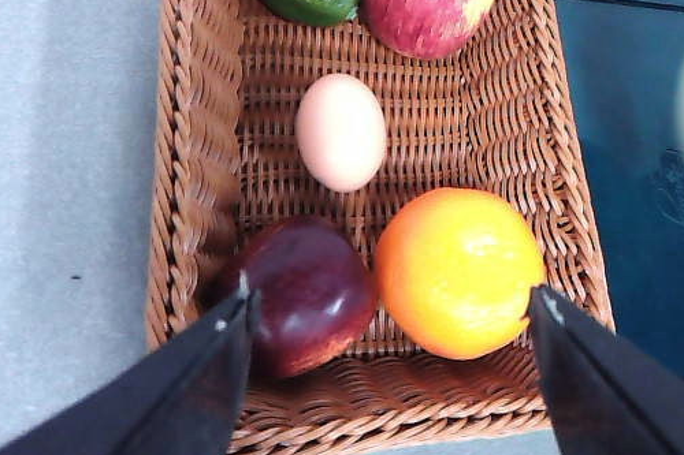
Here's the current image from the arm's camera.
**Pick the item nearer the photo's right edge: the orange @ (x=458, y=260) or the egg @ (x=341, y=122)?**
the orange

**Would someone who claims the orange @ (x=458, y=260) lies right of the image centre be mistaken?**
no

